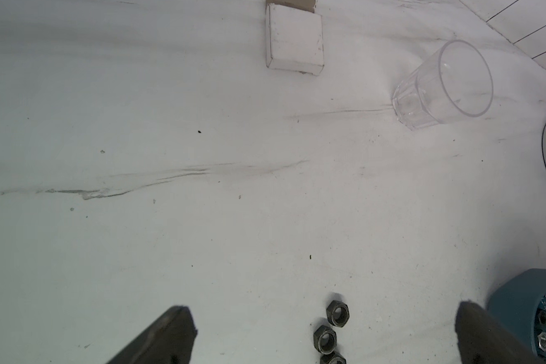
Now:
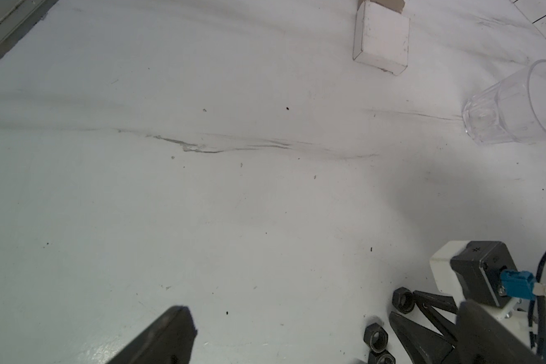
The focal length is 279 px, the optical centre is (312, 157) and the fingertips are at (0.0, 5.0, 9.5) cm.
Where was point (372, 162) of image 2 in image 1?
[301, 169]
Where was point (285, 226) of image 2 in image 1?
[212, 254]
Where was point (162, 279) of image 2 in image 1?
[80, 339]
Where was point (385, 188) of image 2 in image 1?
[319, 192]
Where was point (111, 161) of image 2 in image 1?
out of view
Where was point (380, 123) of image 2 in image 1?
[305, 128]
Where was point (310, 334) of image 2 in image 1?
[254, 356]
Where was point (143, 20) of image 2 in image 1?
[14, 66]
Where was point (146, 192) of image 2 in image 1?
[46, 252]
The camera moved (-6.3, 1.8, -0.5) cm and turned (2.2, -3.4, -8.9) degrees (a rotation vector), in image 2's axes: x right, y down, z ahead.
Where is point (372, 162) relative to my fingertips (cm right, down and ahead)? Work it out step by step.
In image 1: (301, 169)
Lens distortion: small
With the camera's turn undone = (301, 169) rotated by (-2.2, 3.4, 8.9) degrees = (315, 179)
Shift in x = 315 - 372 = -57 px
Pixels from centre = 315 - 312 = 3 px
Depth = (focal length * move right - pixels from centre * move ahead) / shift = (279 * (-6.3) - 3 * (-0.5)) / (-57) = (-1757.7 - (-1.5)) / (-57) = -1756.2 / (-57) = 30.8 cm
Right of the camera = (x - centre x) * depth / focal length = (372 - 312) * 30.8 / 279 = 6.6 cm
Down from the camera = (y - centre y) * depth / focal length = (162 - 157) * 30.8 / 279 = 0.6 cm
Offset = (right, down, depth) - fingertips = (6.6, 0.6, 30.8) - (0.0, 5.0, 9.5) = (6.6, -4.4, 21.3) cm
Between the fingers? no
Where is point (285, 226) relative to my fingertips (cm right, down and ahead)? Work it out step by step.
In image 1: (212, 254)
Lens distortion: small
With the camera's turn undone = (212, 254) rotated by (-2.2, 3.4, 8.9) degrees = (215, 249)
Shift in x = 215 - 285 = -70 px
Pixels from centre = 215 - 312 = -97 px
Depth = (focal length * move right - pixels from centre * move ahead) / shift = (279 * (-6.3) - (-97) * (-0.5)) / (-70) = (-1757.7 - 48.5) / (-70) = -1806.2 / (-70) = 25.8 cm
Right of the camera ≈ -2.6 cm
Down from the camera ≈ 6.1 cm
Offset = (right, down, depth) - fingertips = (-2.6, 6.1, 25.8) - (0.0, 5.0, 9.5) = (-2.6, 1.1, 16.3) cm
Between the fingers? no
